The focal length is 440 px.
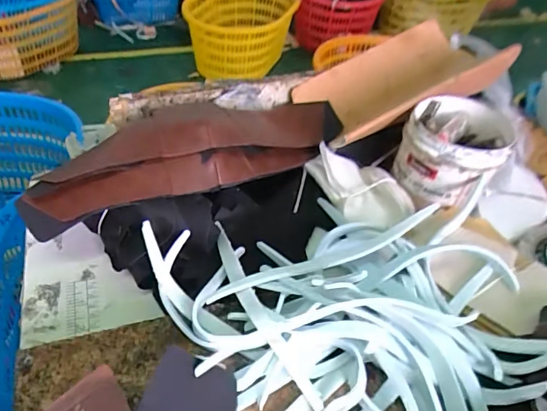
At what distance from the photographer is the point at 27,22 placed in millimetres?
1796

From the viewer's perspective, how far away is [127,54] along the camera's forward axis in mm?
2133

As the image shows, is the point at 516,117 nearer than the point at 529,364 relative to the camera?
No

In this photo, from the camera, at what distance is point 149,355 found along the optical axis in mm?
311

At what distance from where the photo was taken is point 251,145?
42.4cm

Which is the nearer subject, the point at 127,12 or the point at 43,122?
the point at 43,122

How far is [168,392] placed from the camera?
25.8cm

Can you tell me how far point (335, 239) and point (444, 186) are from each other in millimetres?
119

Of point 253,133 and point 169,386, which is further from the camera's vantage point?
point 253,133

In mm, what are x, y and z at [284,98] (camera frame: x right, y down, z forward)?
(12, -123, 511)

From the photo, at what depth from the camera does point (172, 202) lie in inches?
14.41

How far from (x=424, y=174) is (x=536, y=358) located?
0.616ft

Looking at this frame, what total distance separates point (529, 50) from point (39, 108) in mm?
2254

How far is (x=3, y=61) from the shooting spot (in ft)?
6.200

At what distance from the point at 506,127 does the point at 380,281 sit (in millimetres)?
230

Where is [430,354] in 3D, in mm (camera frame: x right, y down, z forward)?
(105, 100, 311)

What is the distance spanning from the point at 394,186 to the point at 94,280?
0.301 meters

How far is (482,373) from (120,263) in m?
0.287

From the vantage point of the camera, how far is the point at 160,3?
225.9cm

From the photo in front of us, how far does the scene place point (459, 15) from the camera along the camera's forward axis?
2086mm

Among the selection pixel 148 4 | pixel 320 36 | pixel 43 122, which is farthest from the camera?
pixel 148 4

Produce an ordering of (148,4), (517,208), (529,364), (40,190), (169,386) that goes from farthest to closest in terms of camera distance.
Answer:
(148,4), (517,208), (40,190), (529,364), (169,386)

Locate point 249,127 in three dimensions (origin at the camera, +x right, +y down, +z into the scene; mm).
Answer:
(-25, -77, 430)
